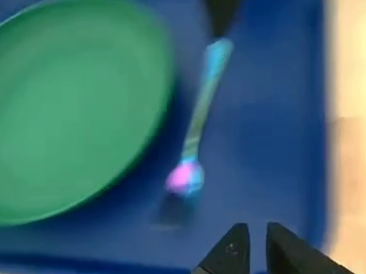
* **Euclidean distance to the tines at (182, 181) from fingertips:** 189 mm.
